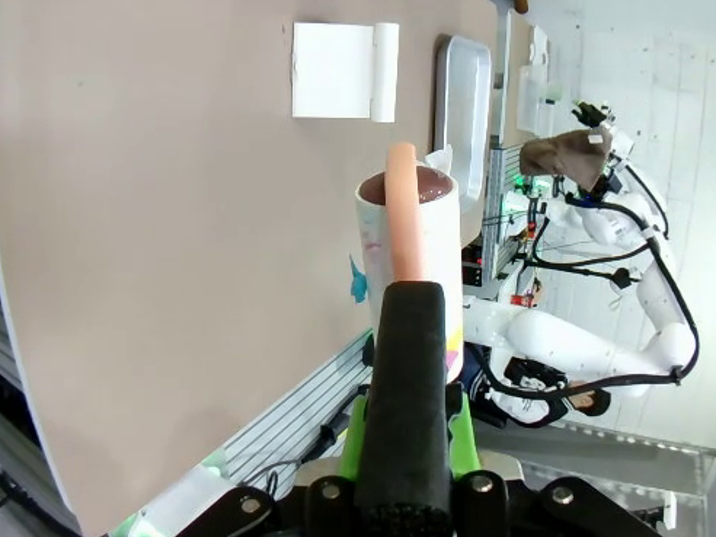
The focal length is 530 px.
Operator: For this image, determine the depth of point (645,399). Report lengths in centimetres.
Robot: 381 centimetres
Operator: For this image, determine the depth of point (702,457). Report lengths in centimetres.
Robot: 362 centimetres
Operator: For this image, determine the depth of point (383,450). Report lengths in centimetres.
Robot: 10 centimetres
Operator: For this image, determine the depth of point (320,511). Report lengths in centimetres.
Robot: 9 centimetres
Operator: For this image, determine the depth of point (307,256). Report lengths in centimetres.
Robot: 63 centimetres
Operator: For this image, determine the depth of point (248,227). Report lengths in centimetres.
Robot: 52 centimetres
